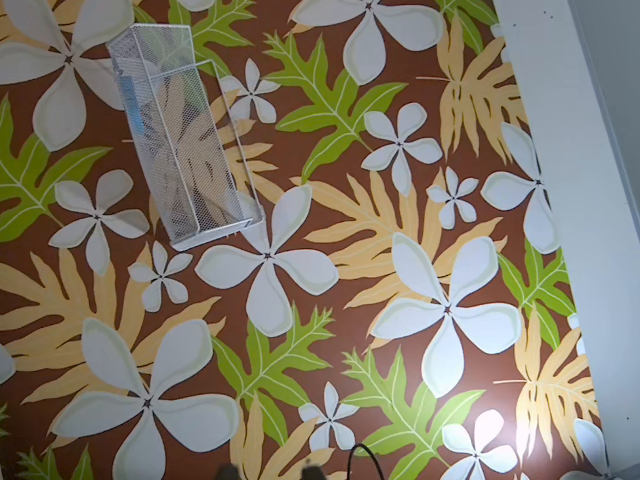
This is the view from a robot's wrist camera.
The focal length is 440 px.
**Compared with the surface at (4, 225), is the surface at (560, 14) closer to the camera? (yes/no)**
No

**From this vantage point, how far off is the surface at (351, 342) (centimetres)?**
72.0

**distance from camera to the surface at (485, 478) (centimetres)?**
76.9

